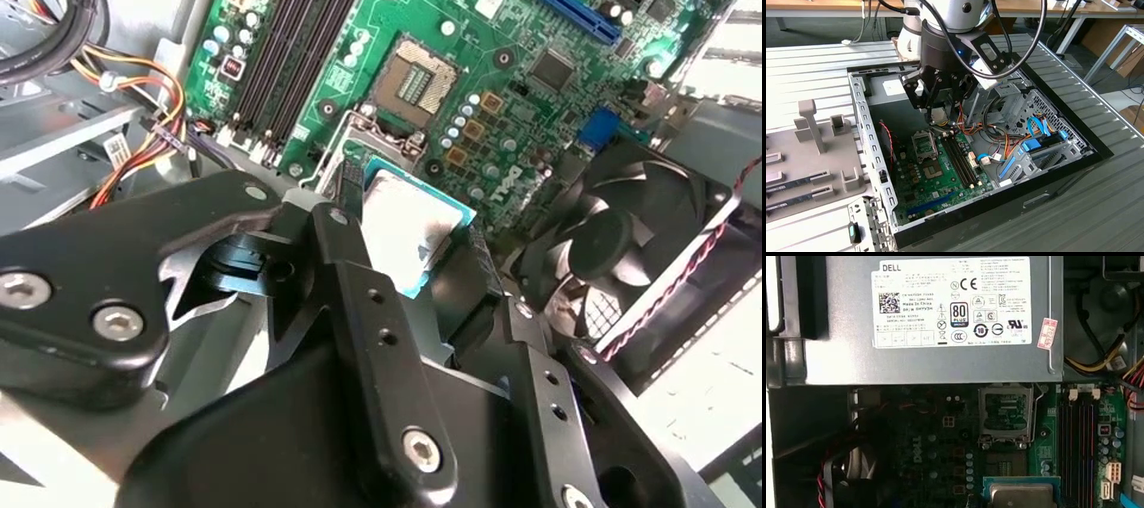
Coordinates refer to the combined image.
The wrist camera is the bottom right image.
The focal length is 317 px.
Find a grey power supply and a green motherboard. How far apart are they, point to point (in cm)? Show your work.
Grey power supply: at (929, 305), depth ≈ 15.4 cm
Green motherboard: at (937, 439), depth ≈ 30.0 cm
Offset across the image ≈ 9.3 cm
Depth offset = 30.0 - 15.4 = 14.6 cm
Distance = √(offset across the image² + depth offset²) = √(9.3² + 14.6²) = 17.3 cm
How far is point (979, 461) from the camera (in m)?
0.30
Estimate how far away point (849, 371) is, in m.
0.16
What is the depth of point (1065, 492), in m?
0.30
